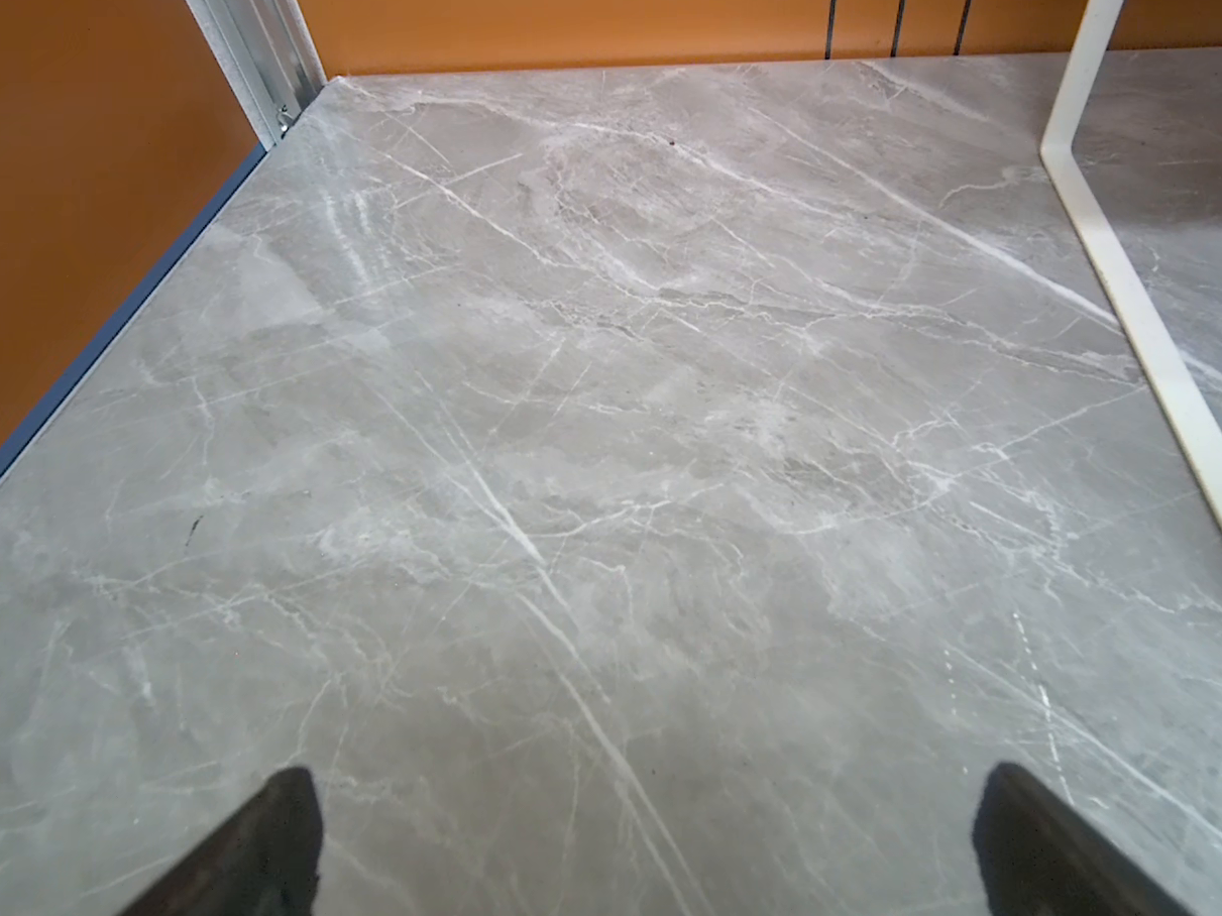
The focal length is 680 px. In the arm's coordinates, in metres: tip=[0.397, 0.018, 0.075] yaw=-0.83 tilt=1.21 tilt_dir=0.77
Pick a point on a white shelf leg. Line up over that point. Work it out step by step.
White shelf leg: pixel (1178, 369)
Going straight down, the gripper lands at: (667, 898)
Offset right in the image ~ 0.164 m
Offset up in the image ~ 0.125 m
Image right, in the arm's axes = (cos(yaw), sin(yaw)) = (cos(-0.83), sin(-0.83)) = (0.675, -0.738)
Image up, in the arm's axes = (-sin(yaw), cos(yaw)) = (0.738, 0.675)
Move = offset right * image right + offset up * image up = 0.164 * (0.675, -0.738) + 0.125 * (0.738, 0.675) = (0.203, -0.037) m
New position = tip + move = (0.397, 0.018) + (0.203, -0.037) = (0.600, -0.019) m
Distance to move = sqrt(0.203**2 + (-0.037)**2) = 0.206 m
Lined up to begin with (within 0.02 m)? 0.206 >= 0.02, so no
